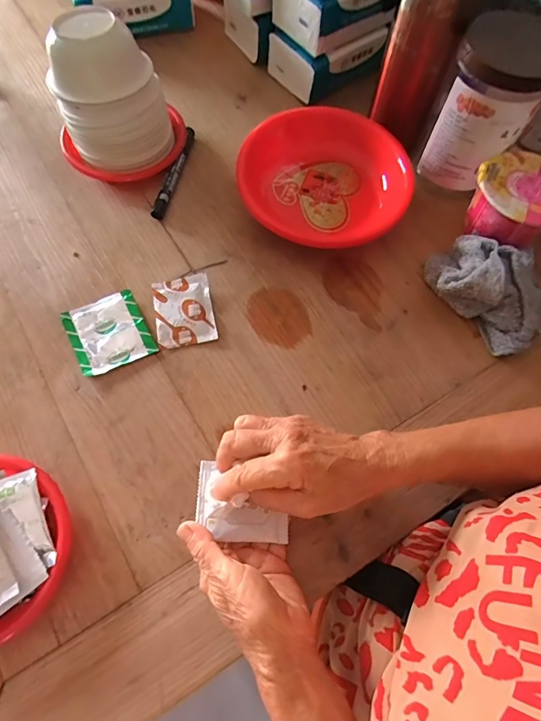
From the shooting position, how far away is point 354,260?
47.0 cm

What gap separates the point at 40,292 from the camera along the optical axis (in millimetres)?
440

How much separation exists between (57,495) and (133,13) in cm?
62.9

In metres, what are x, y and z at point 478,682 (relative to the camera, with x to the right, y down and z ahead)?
(0.111, 0.172, 0.222)

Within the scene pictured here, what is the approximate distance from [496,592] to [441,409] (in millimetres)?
195

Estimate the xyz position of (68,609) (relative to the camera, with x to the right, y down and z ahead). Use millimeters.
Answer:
(-163, 201, 336)

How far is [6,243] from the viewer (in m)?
0.459

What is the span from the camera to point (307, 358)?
0.424 meters

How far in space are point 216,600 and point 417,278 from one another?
37.2cm

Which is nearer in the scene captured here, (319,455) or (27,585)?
(319,455)

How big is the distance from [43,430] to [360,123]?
1.585ft

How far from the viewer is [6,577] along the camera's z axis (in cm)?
31.6

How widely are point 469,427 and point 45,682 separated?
1.256 feet

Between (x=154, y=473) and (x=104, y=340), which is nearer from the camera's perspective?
(x=154, y=473)

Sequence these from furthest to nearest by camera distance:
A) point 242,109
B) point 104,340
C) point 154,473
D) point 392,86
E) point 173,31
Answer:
point 173,31 → point 242,109 → point 392,86 → point 104,340 → point 154,473

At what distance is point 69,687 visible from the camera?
318mm

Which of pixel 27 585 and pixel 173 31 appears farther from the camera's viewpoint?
pixel 173 31

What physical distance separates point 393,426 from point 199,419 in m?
0.188

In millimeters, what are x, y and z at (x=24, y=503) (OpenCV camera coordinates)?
(-203, 118, 343)

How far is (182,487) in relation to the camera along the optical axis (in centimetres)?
37.3

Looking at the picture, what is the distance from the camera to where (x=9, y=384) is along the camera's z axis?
40.2 cm

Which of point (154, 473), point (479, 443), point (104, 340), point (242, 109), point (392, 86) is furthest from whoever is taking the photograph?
point (242, 109)

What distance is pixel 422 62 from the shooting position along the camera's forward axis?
429 millimetres
